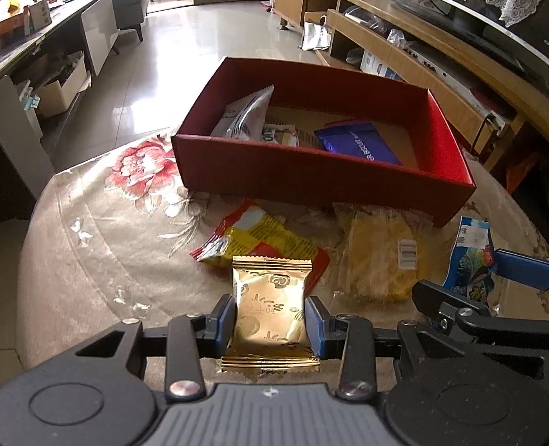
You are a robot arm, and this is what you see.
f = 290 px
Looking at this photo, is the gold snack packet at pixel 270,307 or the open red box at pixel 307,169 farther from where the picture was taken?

open red box

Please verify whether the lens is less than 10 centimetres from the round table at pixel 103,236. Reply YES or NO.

NO

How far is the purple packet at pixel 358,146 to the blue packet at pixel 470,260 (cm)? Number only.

19.4

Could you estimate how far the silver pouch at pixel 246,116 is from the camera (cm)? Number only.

28.3

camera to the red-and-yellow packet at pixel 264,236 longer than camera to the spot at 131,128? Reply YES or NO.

NO

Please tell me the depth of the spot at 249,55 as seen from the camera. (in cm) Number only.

112.8

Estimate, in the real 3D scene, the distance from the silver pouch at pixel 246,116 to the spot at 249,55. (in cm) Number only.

105.8

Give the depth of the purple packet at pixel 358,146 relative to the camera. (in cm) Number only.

29.8

